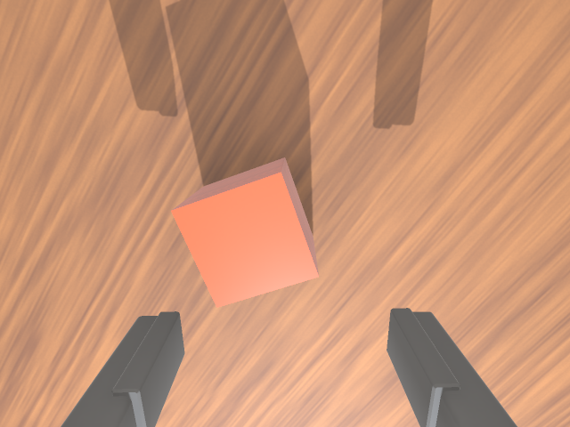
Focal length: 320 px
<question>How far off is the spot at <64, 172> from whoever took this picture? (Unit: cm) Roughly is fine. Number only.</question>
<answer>14</answer>
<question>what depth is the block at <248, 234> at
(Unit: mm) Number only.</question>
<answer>101</answer>
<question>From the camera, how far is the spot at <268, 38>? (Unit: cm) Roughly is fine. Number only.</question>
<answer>12</answer>
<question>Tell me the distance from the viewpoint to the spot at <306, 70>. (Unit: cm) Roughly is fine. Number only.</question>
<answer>12</answer>
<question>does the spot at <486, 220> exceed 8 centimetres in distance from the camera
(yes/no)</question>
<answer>Yes</answer>
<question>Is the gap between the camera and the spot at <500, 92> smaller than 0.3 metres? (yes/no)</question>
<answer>Yes</answer>
